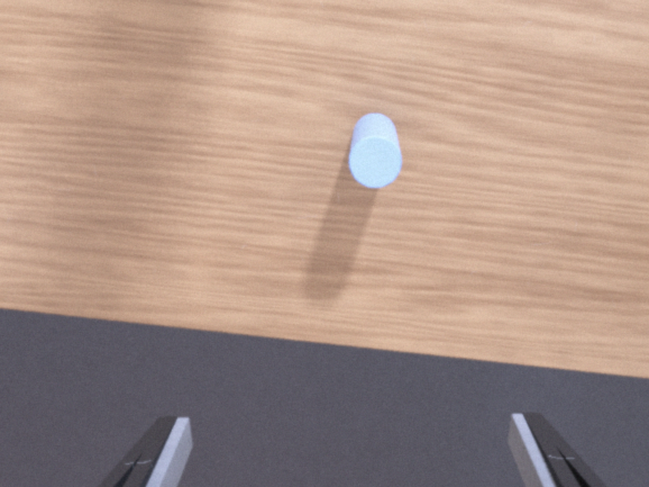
To line up with point (405,147), the gripper must shift right.
The remaining forward travel before the fingers are even with the cylinder is ten inches.
Compared with the fingertips, point (556,123) sits off to the side by six inches to the right.
Relative to my fingers, the cylinder is on my right.
The axial distance from the jaws to point (259,265) is thirteen inches.
The off-center distance of point (259,265) from the gripper centerline is three inches to the left.
